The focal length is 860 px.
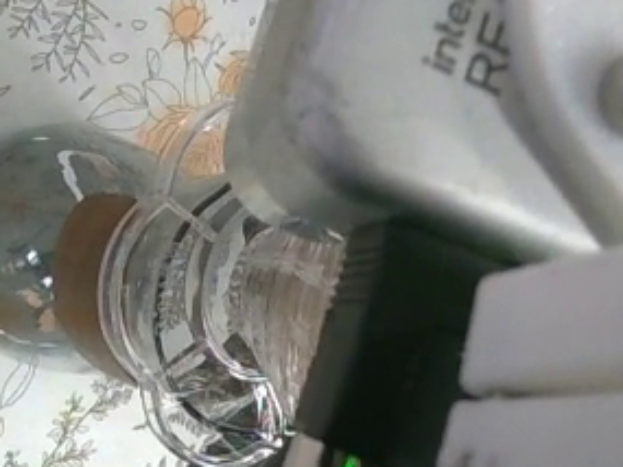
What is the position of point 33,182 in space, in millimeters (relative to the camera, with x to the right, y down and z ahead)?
(-98, -17, 311)

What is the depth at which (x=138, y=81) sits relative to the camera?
0.340m

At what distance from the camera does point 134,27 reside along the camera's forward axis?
33.8 centimetres

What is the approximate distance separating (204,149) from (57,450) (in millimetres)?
134

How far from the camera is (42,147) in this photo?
31.6cm

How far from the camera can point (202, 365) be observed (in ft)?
0.670

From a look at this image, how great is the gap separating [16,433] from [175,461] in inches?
2.92

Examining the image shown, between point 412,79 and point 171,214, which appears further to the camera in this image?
point 171,214

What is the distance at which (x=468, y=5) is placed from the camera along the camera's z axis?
57mm

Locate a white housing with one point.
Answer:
(519, 55)

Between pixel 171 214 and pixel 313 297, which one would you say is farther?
pixel 171 214

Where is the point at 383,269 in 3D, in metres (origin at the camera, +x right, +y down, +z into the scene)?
(0.005, 0.002, 0.057)

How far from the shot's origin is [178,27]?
13.76 inches

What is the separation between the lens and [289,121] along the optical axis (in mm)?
57

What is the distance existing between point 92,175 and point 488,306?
0.947 ft

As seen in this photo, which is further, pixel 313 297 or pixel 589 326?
pixel 313 297

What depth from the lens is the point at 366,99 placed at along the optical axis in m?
0.055
